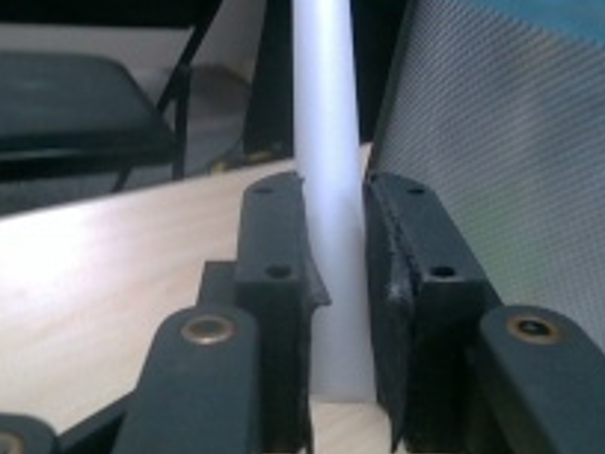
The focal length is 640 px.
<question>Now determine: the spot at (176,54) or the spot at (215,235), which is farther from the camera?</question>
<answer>The spot at (176,54).</answer>
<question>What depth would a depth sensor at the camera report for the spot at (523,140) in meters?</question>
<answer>~0.283 m.</answer>
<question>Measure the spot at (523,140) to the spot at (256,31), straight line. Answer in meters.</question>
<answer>~1.870 m.</answer>
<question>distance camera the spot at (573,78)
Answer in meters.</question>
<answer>~0.257 m.</answer>
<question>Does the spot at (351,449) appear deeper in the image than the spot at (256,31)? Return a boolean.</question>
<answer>False</answer>
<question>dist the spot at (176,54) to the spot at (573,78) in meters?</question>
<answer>~1.720 m.</answer>
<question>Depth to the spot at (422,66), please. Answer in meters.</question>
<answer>~0.315 m.</answer>
